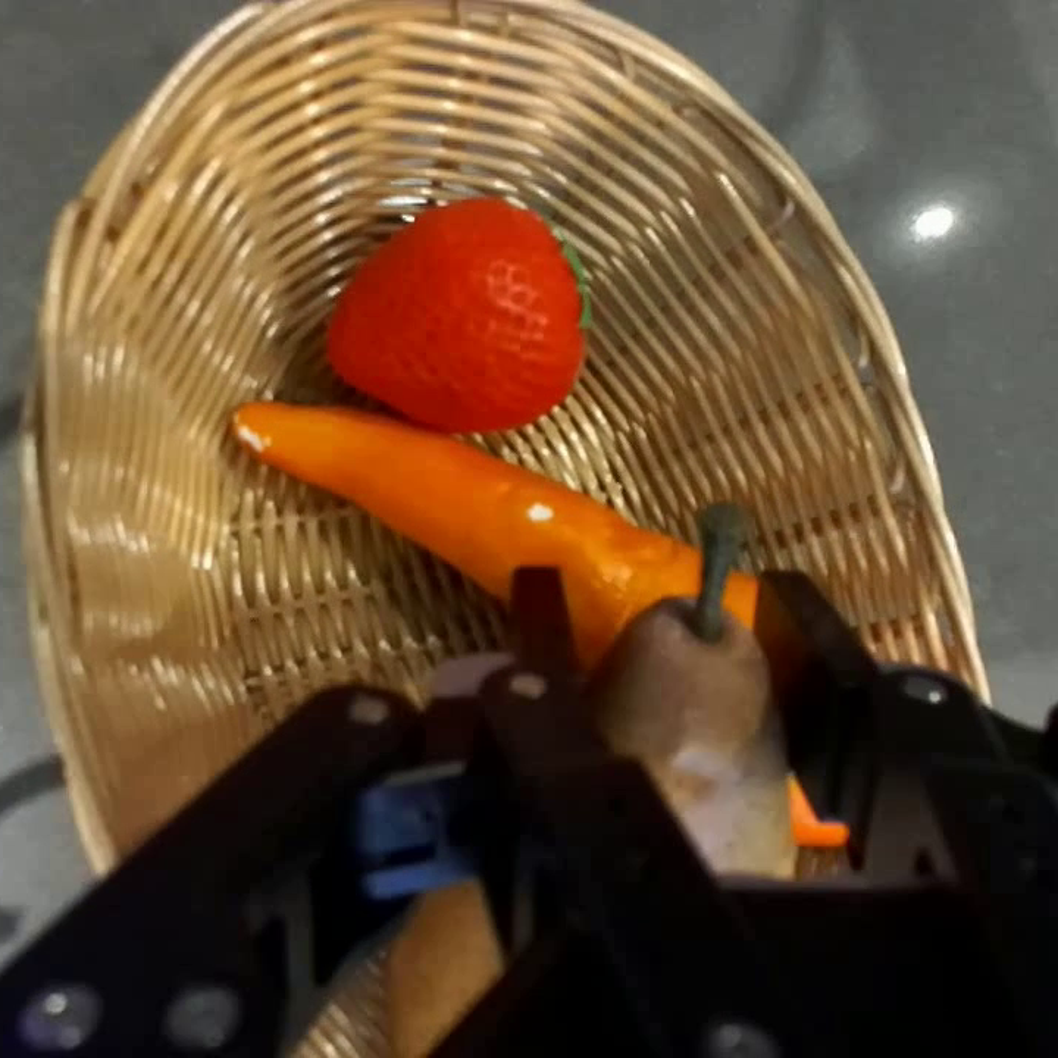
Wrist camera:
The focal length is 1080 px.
- What's the distance to the wicker basket near (351,112) from the camera position? Tell me briefly.
- About 0.194 m.
- Is the strawberry near (456,325)'s width under 0.03 m?
- no
- Estimate the distance that separates the strawberry near (456,325) and the carrot near (476,509). Tell me briefly.
- Approximately 0.034 m.
